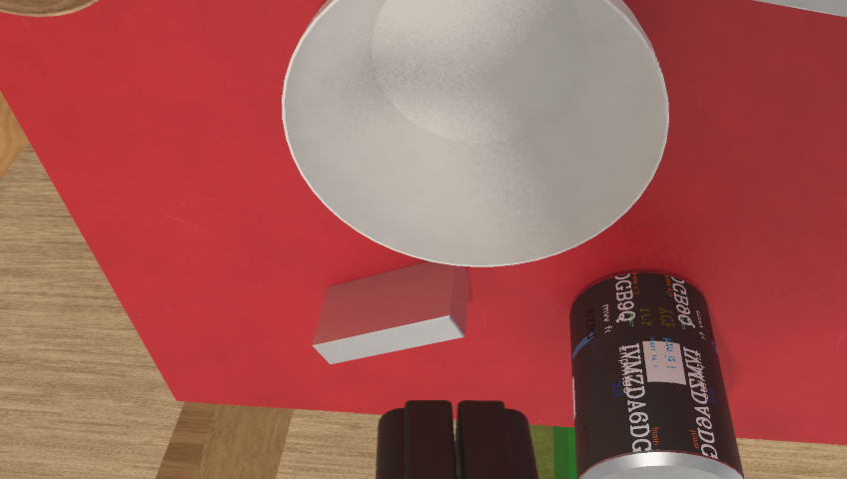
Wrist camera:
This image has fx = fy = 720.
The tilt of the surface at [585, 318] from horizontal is 90 deg.
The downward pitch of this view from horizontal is 43 deg.
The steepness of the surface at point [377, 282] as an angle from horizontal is 90 deg.
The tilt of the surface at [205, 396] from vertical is 90 deg.
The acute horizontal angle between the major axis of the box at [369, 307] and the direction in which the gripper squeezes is 28 deg.
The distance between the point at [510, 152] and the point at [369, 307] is 12.2 cm.
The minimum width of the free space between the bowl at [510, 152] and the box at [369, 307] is 5.6 cm.
